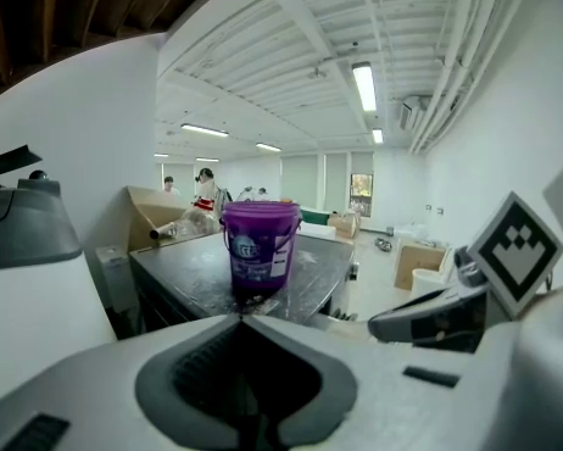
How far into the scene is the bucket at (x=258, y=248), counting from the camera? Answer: 0.33 metres
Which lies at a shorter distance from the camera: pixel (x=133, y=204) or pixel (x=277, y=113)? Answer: pixel (x=133, y=204)
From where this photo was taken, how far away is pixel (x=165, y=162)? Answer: 4.95 metres
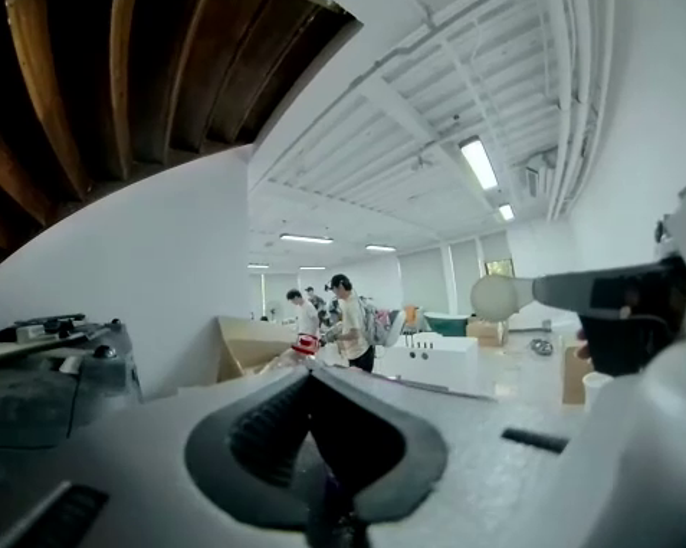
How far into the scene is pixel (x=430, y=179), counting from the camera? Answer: 2.73 metres
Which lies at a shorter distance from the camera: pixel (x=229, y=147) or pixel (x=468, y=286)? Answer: pixel (x=229, y=147)
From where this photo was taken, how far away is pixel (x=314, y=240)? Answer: 4.20 metres
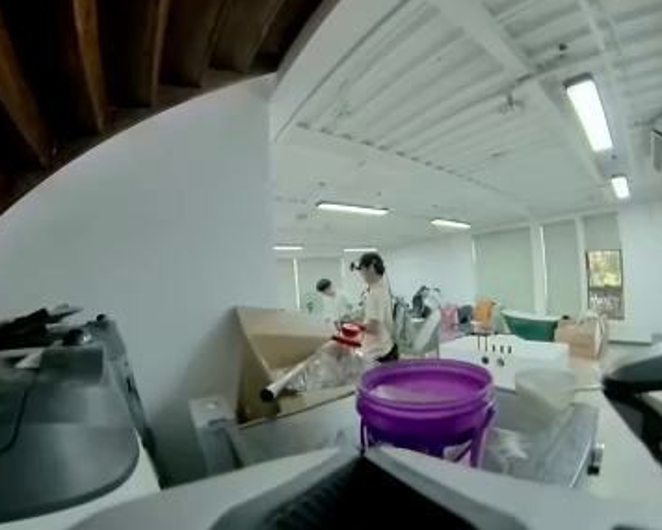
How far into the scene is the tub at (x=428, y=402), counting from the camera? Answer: 0.23 metres
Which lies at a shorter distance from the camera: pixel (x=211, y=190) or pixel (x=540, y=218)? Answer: pixel (x=211, y=190)
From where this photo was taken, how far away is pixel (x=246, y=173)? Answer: 1.56 metres
